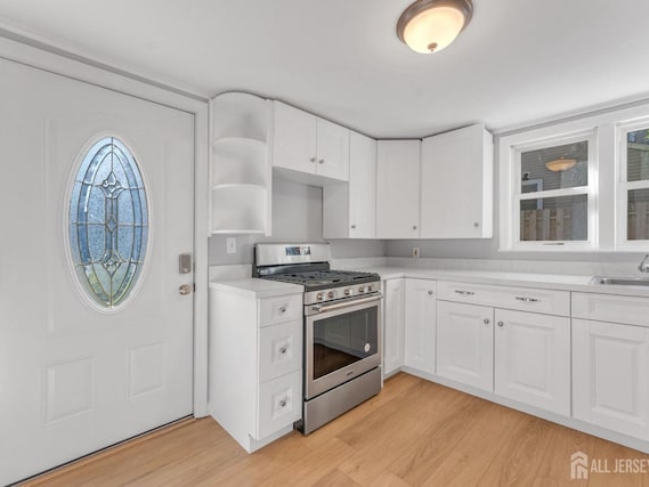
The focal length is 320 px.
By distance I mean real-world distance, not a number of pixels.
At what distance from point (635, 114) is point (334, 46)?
224cm

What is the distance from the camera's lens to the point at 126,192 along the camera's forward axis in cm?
190

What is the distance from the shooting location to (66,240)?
66.9 inches

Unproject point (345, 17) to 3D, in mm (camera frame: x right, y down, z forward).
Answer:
(93, -1020, 1454)

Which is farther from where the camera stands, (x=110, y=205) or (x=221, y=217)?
(x=221, y=217)

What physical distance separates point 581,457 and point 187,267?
2559 mm

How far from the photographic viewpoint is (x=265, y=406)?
72.2 inches

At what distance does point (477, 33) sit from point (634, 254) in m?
1.98

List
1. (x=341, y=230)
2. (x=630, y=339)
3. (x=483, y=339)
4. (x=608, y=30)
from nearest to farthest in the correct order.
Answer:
(x=608, y=30)
(x=630, y=339)
(x=483, y=339)
(x=341, y=230)

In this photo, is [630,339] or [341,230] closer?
[630,339]

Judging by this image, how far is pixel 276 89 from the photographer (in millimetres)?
2131

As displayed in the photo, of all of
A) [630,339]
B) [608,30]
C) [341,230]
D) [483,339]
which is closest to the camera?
[608,30]

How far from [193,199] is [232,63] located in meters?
0.87

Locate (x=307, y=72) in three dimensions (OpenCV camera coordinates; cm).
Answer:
(-10, -102, 192)

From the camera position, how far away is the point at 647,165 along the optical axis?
7.65ft

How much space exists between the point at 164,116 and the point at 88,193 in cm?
65

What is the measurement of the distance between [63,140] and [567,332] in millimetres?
3115

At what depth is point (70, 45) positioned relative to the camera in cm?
166

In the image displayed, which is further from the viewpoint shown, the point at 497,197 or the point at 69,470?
the point at 497,197

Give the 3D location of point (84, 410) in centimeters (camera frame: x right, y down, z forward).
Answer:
(-130, 91, 176)

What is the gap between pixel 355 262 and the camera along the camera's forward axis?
3250 millimetres

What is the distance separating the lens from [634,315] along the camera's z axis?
1.81 m

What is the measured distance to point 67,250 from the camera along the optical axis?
170 centimetres
